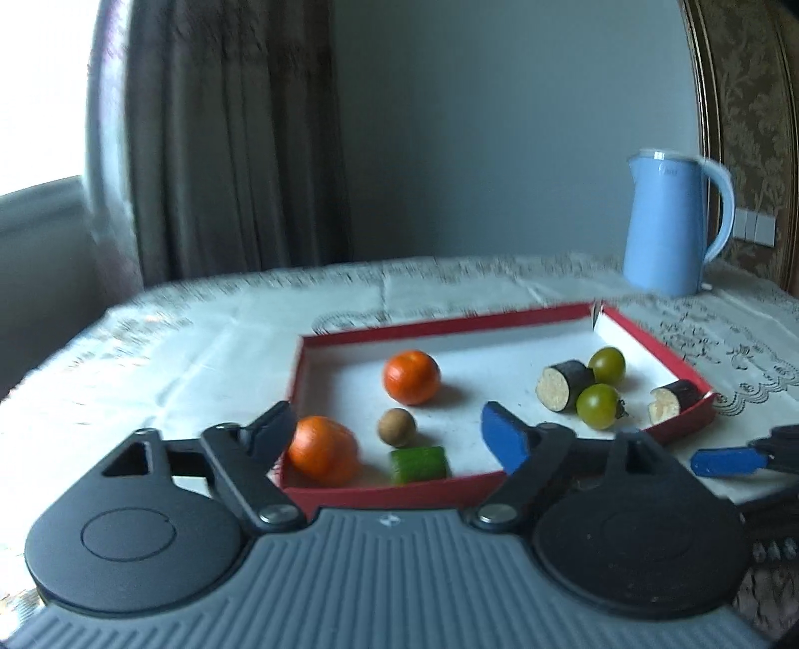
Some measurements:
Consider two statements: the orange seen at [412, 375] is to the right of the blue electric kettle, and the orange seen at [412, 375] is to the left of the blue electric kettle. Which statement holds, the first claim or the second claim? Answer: The second claim
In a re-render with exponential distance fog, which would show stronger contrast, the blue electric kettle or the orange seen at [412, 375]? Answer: The orange
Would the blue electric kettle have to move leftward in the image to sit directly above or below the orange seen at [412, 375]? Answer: Yes
